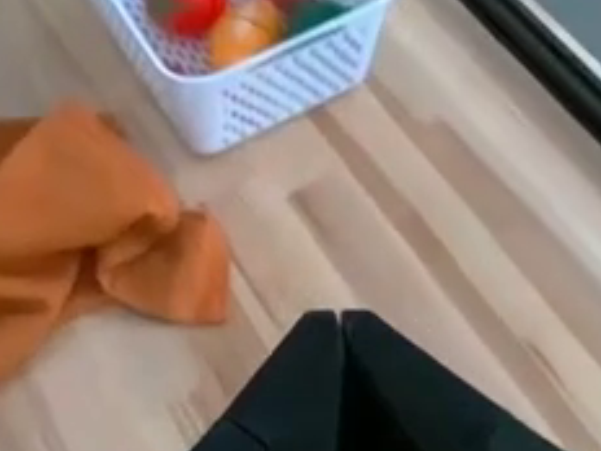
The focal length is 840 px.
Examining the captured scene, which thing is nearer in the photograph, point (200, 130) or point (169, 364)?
point (169, 364)

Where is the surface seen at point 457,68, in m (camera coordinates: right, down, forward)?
(0.100, -0.101, 0.541)

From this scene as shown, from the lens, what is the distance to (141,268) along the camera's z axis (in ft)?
1.487

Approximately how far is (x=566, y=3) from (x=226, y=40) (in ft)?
4.592

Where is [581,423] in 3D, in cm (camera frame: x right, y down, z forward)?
(14.2, 10.0, 43.4)

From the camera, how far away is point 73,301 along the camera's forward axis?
449mm

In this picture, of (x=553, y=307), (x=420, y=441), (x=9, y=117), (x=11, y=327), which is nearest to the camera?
(x=420, y=441)

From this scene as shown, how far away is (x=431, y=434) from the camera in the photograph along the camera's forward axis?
0.072 metres

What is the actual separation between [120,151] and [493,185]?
217 millimetres

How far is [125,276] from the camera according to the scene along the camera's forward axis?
1.485 ft

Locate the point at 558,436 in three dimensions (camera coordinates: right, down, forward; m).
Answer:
(0.129, 0.106, 0.431)

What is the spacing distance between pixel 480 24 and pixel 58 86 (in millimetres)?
279

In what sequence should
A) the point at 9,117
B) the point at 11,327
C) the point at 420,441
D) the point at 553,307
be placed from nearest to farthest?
1. the point at 420,441
2. the point at 11,327
3. the point at 553,307
4. the point at 9,117

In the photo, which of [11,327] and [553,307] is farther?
[553,307]

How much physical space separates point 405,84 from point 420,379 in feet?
1.527

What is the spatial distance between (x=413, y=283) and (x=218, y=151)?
14.0 cm

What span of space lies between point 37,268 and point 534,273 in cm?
27.0

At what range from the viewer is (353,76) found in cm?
51.6

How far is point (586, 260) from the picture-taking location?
479 mm

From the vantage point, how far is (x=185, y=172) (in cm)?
49.9

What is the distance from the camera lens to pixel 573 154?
513 millimetres

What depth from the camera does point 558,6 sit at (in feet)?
5.646

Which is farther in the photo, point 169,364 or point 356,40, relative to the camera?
point 356,40
